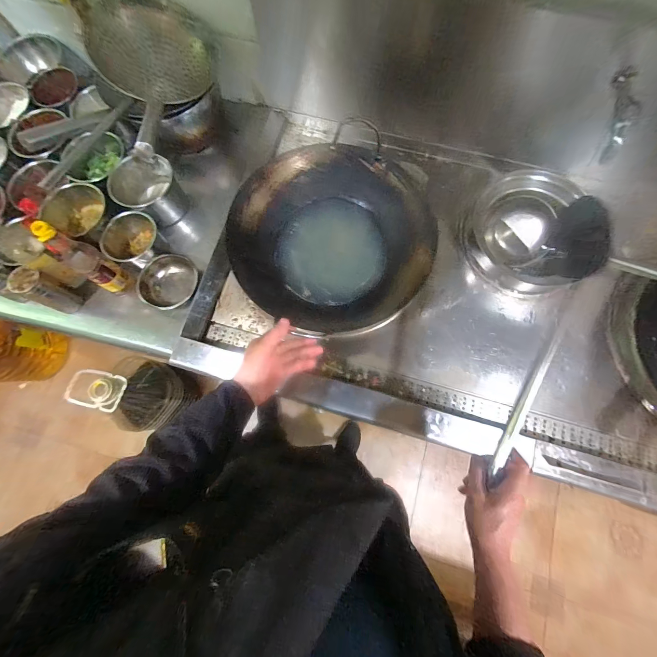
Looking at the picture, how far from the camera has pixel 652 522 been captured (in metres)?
1.390

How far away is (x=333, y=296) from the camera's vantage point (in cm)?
68.3

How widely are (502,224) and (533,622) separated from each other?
5.408 ft

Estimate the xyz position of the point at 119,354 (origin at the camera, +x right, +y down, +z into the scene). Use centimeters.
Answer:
(-91.7, 11.3, 133.8)

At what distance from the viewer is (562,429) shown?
2.290 ft

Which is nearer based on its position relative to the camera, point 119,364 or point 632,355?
point 632,355

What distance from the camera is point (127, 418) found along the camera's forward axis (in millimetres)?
1015

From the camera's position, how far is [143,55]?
2.329 feet

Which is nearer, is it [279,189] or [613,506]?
[279,189]

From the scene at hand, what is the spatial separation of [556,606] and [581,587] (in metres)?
0.151

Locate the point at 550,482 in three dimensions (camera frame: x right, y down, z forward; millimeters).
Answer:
(988, 687, 1360)

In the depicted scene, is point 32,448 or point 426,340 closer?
point 426,340

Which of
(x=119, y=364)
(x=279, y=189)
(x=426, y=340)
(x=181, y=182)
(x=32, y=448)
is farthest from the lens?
(x=32, y=448)

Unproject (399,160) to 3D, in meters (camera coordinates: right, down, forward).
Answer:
(0.196, -0.466, 0.846)

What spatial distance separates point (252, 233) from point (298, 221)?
4.49 inches

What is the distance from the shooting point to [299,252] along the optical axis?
0.708 meters

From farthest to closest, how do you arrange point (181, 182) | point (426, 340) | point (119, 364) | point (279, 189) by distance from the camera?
point (119, 364), point (181, 182), point (426, 340), point (279, 189)

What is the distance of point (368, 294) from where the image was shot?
0.715 metres

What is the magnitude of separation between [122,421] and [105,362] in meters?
0.487

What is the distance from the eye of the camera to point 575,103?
0.743 m

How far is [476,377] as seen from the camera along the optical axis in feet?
2.434

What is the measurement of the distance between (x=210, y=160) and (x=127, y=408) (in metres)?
0.831

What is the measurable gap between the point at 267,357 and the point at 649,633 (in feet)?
7.245
